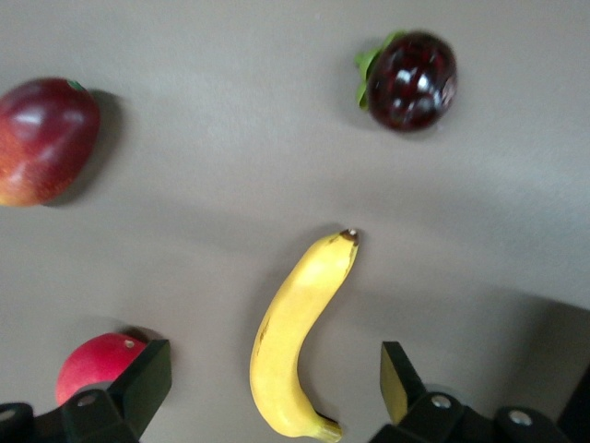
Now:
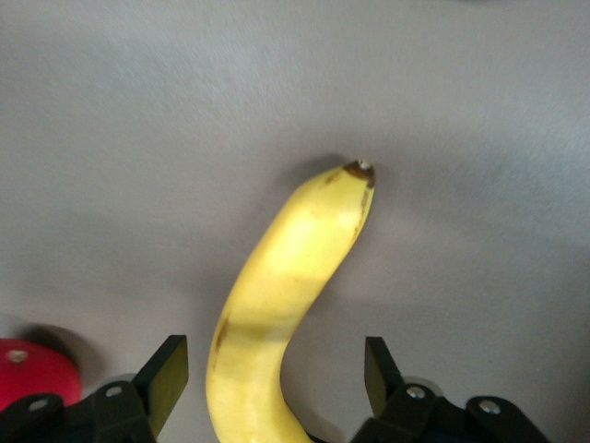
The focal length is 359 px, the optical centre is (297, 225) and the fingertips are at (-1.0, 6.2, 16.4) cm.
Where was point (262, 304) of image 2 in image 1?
[289, 313]
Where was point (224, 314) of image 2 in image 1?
[265, 320]
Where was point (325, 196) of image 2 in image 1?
[329, 250]
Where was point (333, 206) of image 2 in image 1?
[333, 256]
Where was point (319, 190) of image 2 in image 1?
[325, 246]
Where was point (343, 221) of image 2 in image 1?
[339, 264]
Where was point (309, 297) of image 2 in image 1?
[318, 310]
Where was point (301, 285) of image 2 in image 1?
[314, 302]
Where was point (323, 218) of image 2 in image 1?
[327, 262]
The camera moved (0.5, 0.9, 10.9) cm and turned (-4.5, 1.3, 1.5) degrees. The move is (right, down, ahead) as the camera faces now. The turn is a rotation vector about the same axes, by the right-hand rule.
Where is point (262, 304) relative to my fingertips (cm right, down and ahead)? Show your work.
Same point in image 1: (289, 313)
Lens distortion: small
Corrected for the turn = (289, 313) rotated by (4.5, -1.3, -1.5) degrees = (283, 284)
Shift in x = 283 − 262 = 21 px
Pixels from centre = 283 − 297 = -14 px
Depth = (focal length × move right − pixels from centre × move ahead) ÷ shift = (359 × 0.5 − (-14) × 10.9) ÷ 21 = (179.5 − (-152.6)) ÷ 21 = 332.1 ÷ 21 = 15.8 cm
Right of the camera = (x − centre x) × depth ÷ focal length = (262 − 297) × 15.8 ÷ 359 = -1.5 cm
Down from the camera = (y − centre y) × depth ÷ focal length = (304 − 225) × 15.8 ÷ 359 = 3.5 cm
From the fingertips = (right, down, depth) − fingertips = (-1.5, 3.5, 15.8) − (-1.0, 6.2, 16.4) = (-0.5, -2.7, -0.6) cm
Between the fingers? no
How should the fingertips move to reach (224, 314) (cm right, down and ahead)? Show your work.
Same point in image 1: (265, 320)
Lens distortion: small
Corrected for the turn = (265, 320) rotated by (4.5, -1.3, -1.5) degrees = (259, 291)
Shift in x = 259 − 224 = 35 px
Pixels from centre = 259 − 297 = -38 px
Depth = (focal length × move right − pixels from centre × move ahead) ÷ shift = (359 × 0.5 − (-38) × 10.9) ÷ 35 = (179.5 − (-414.2)) ÷ 35 = 593.7 ÷ 35 = 17.0 cm
Right of the camera = (x − centre x) × depth ÷ focal length = (224 − 297) × 17.0 ÷ 359 = -3.5 cm
Down from the camera = (y − centre y) × depth ÷ focal length = (314 − 225) × 17.0 ÷ 359 = 4.2 cm
From the fingertips = (right, down, depth) − fingertips = (-3.5, 4.2, 17.0) − (-1.0, 6.2, 16.4) = (-2.5, -2.0, 0.6) cm
Between the fingers? no
